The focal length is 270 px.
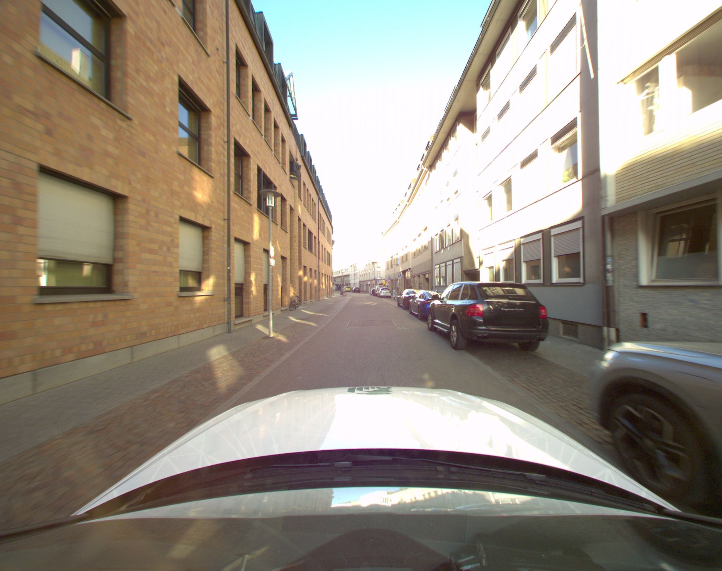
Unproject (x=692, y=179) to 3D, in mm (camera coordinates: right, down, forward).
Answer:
(5108, -1619, 4234)

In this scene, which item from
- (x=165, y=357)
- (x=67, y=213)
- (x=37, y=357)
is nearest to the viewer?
(x=37, y=357)

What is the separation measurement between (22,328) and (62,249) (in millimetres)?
1505

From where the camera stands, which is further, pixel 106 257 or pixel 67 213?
pixel 106 257

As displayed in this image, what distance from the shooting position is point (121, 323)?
5.50 metres

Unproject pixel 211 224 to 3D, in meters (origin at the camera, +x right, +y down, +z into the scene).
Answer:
(-4.95, -1.87, 8.64)

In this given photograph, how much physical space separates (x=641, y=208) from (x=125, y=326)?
1078 cm

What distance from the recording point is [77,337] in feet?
15.4

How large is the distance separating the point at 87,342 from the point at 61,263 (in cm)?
152

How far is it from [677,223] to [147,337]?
12.1 meters

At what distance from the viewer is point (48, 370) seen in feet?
14.0

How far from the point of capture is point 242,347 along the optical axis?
7.26 m

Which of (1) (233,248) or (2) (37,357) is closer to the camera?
(2) (37,357)

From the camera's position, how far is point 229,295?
9392 millimetres

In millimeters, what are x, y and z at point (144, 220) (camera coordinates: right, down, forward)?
(-4980, -1397, 6060)

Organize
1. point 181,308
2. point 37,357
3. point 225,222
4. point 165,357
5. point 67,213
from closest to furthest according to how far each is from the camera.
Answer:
point 37,357, point 67,213, point 165,357, point 181,308, point 225,222

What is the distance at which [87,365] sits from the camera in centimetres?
484

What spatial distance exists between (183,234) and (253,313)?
4.88 metres

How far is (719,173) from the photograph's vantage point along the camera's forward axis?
3.89 metres

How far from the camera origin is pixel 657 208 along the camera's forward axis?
17.3 ft

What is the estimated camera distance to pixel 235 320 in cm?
1035

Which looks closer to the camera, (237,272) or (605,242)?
(605,242)

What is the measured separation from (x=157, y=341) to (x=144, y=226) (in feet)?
8.69
